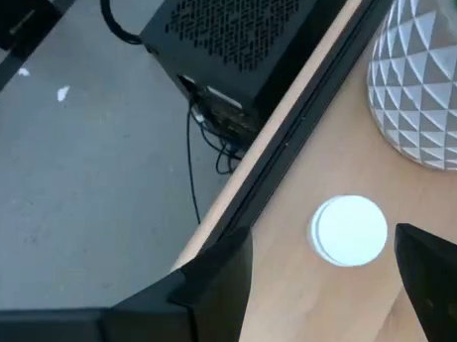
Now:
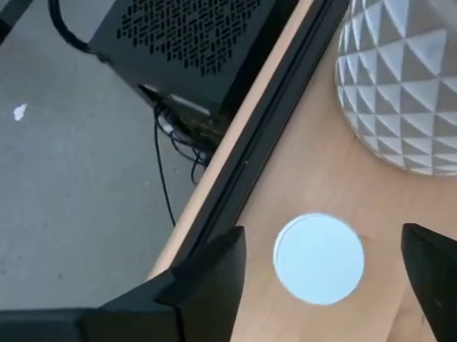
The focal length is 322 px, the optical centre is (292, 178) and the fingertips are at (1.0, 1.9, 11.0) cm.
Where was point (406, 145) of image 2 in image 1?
[424, 138]
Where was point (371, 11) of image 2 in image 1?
[403, 27]
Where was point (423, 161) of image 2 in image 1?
[437, 153]
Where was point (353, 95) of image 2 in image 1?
[382, 94]
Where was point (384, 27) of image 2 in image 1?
[413, 40]
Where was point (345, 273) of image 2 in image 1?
[369, 239]
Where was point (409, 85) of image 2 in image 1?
[429, 86]
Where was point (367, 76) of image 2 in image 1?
[395, 78]
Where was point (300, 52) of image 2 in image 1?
[337, 59]
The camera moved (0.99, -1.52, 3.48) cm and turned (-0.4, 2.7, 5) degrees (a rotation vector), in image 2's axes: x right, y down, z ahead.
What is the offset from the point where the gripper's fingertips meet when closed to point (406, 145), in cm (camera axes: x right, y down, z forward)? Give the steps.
Match in image 1: (424, 138)
Lens distortion: small
With the camera's turn undone = (424, 138) rotated by (0.4, -2.7, -5) degrees = (403, 126)
Disparity in y = 126 - 145 = -19 px
Pixels from centre = 126 - 178 = -52 px
Depth = (focal length * move down - pixels from centre * move ahead) / disparity = (322 * (-1.52) - (-52) * 3.48) / (-19) = (-489.44 - (-180.96)) / (-19) = -308.48 / (-19) = 16.2 cm
Right of the camera = (x - centre x) * depth / focal length = (406 - 292) * 16.2 / 322 = 5.7 cm
Down from the camera = (y - centre y) * depth / focal length = (145 - 178) * 16.2 / 322 = -1.7 cm
From the fingertips = (right, down, depth) - fingertips = (5.7, -1.7, 16.2) - (1.0, 1.9, 11.0) = (4.7, -3.6, 5.2) cm
Would closing now pinch that exact spot? no
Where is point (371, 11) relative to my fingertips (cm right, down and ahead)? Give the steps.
Match in image 1: (403, 27)
Lens distortion: small
With the camera's turn undone = (403, 27) rotated by (0.4, -2.7, -5) degrees = (373, 18)
Disparity in y = 18 - 11 = 7 px, too small to triangulate
Estimated depth ~ 12.2 cm
Right of the camera = (x - centre x) * depth / focal length = (371 - 292) * 12.2 / 322 = 3.0 cm
Down from the camera = (y - centre y) * depth / focal length = (11 - 178) * 12.2 / 322 = -6.3 cm
From the fingertips = (right, down, depth) - fingertips = (3.0, -6.3, 12.2) - (1.0, 1.9, 11.0) = (2.0, -8.2, 1.2) cm
Would closing now pinch that exact spot? no
